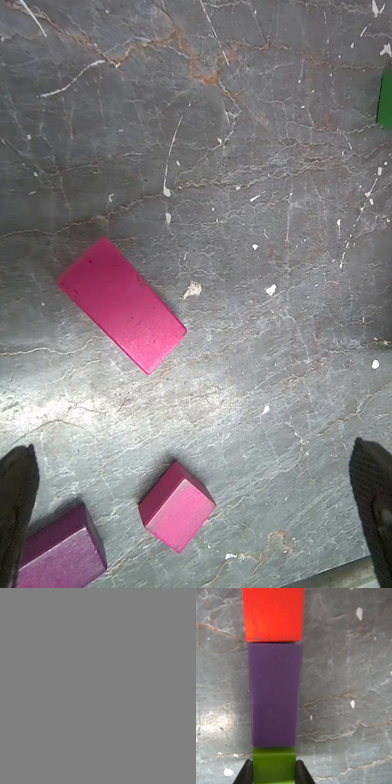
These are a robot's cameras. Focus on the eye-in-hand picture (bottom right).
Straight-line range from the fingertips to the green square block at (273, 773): 0.011 m.
